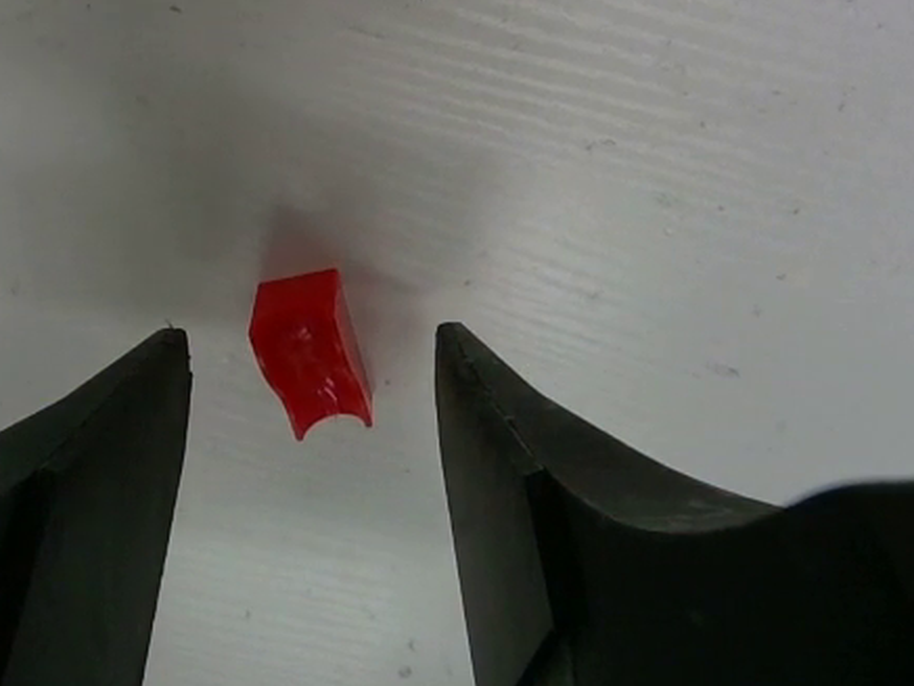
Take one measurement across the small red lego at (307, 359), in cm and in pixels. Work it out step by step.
True size ~ 2.8 cm
Opposite edges: (287, 277), (323, 421)
Size in pixels = sqrt((323 - 287)**2 + (421 - 277)**2) = 148 px
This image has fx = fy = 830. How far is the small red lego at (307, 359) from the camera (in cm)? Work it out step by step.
Distance = focal length * true size / size in pixels = 830 * 2.8 / 148 = 15.7 cm
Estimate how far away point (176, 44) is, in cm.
14.2
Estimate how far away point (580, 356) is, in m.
0.168
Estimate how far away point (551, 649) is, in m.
0.066
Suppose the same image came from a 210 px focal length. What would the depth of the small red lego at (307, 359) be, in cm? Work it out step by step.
Distance = focal length * true size / size in pixels = 210 * 2.8 / 148 = 4.0 cm
